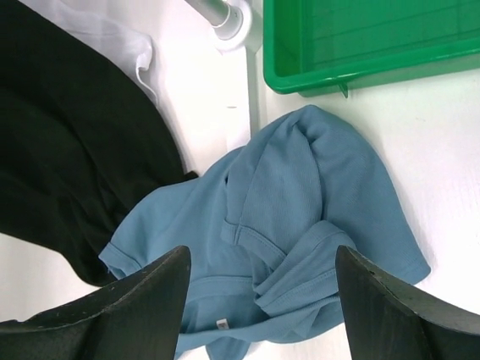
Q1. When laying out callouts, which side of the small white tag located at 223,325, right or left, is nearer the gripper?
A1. right

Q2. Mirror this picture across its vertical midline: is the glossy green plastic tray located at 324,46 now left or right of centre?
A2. left

